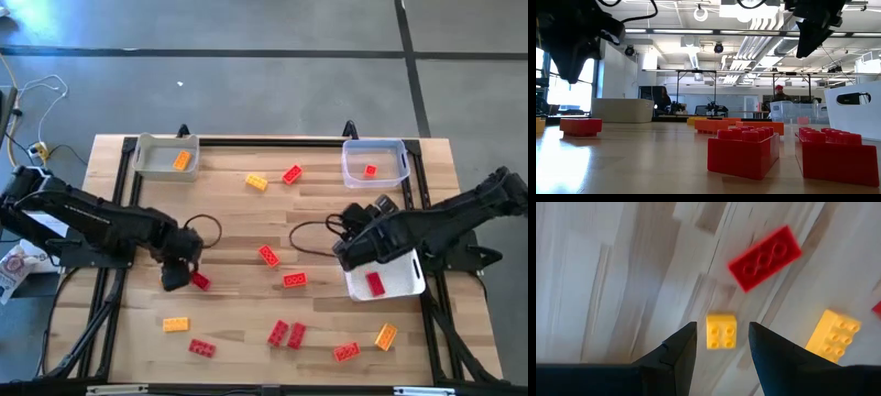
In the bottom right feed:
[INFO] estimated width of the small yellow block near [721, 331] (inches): 1.3
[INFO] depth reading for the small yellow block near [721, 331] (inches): 7.4
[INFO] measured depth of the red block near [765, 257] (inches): 6.5
